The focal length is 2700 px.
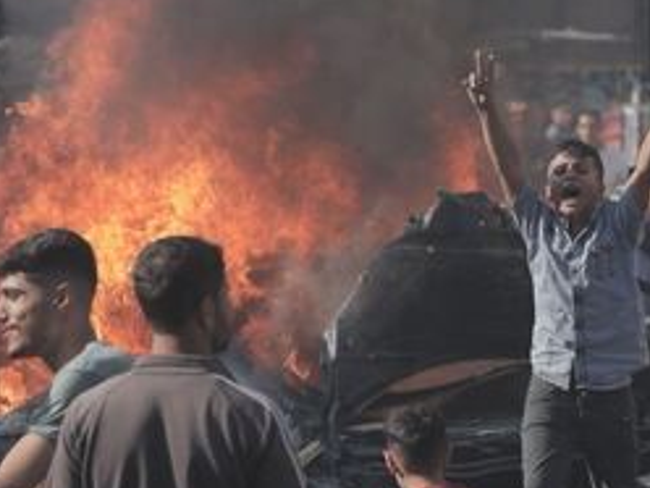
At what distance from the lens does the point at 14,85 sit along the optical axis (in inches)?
549

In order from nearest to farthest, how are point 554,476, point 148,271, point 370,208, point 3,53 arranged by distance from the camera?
point 148,271
point 554,476
point 370,208
point 3,53

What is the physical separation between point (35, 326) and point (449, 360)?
3.58m

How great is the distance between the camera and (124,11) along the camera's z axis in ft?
39.7

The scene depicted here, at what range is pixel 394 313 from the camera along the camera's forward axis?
29.5 ft

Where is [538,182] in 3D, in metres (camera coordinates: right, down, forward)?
(1.20, -0.35, 15.19)

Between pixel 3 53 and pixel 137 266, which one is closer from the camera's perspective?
pixel 137 266

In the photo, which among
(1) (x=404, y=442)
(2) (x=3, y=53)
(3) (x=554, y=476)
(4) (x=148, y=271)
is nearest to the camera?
(4) (x=148, y=271)

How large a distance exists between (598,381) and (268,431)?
11.1ft

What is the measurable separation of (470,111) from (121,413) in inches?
282

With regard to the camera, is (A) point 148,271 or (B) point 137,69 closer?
(A) point 148,271

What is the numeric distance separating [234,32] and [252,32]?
0.28 ft

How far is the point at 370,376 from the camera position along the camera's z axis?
8793mm

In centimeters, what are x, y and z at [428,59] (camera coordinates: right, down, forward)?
(48, -85, 1251)

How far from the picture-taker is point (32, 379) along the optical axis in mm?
9175

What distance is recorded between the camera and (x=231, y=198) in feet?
36.2

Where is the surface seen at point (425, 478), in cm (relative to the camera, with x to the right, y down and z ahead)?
(26, 61, 708)

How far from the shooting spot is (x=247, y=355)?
882cm

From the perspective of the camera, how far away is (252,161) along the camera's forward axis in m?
11.4

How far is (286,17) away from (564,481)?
439 cm

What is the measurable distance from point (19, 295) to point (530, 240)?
3.23 meters

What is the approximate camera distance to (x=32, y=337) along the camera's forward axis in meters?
5.60
